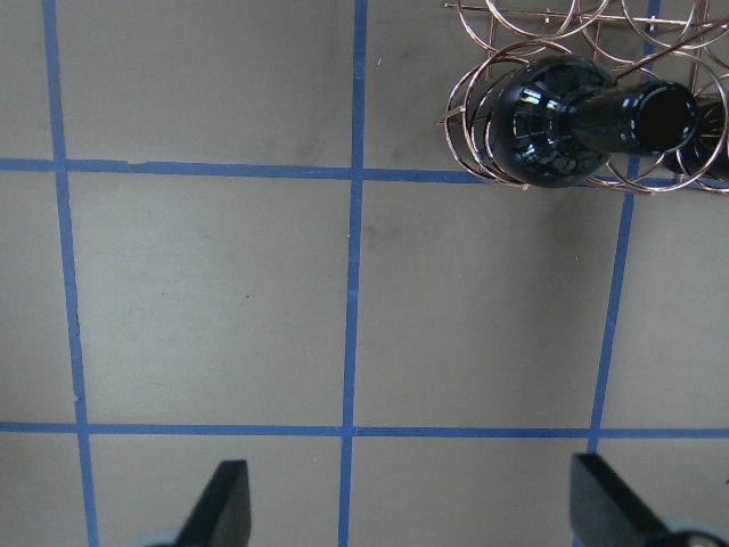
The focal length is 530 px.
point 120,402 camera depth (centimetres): 48
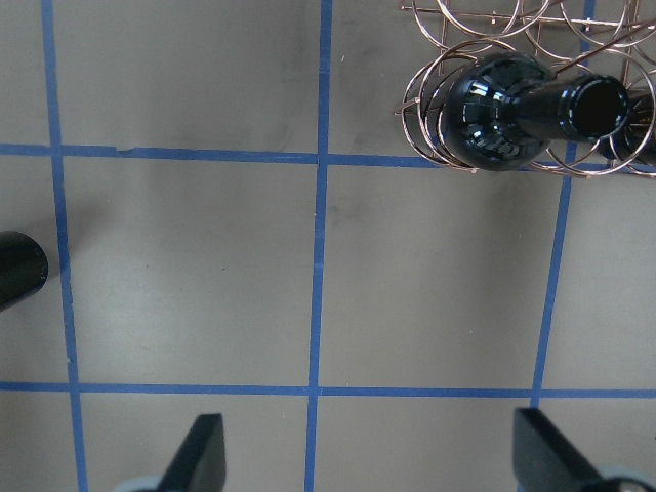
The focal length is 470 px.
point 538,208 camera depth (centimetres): 46
